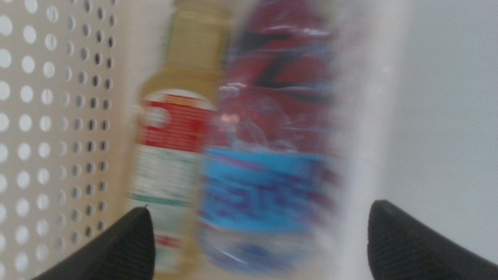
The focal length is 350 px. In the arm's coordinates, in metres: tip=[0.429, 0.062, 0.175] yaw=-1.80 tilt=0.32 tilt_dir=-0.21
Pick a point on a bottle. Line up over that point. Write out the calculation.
Bottle: at (179, 90)
Going straight down, the gripper lands at: (256, 168)
Error right in the picture ≈ -0.051 m
Error up in the picture ≈ 0.061 m
Picture right, in the arm's axes = (cos(yaw), sin(yaw)) = (cos(-1.80), sin(-1.80)) = (-0.227, -0.974)
Picture up, in the arm's axes = (-sin(yaw), cos(yaw)) = (0.974, -0.227)
Move = error right × picture right + error up × picture up = -0.051 × (-0.227, -0.974) + 0.061 × (0.974, -0.227) = (0.071, 0.036) m
New position = tip + move = (0.429, 0.062) + (0.071, 0.036) = (0.500, 0.098) m
Length of the move = √(0.071² + 0.036²) = 0.080 m
Lined up to begin with (within 0.02 m)? 0.080 ≥ 0.02, so no
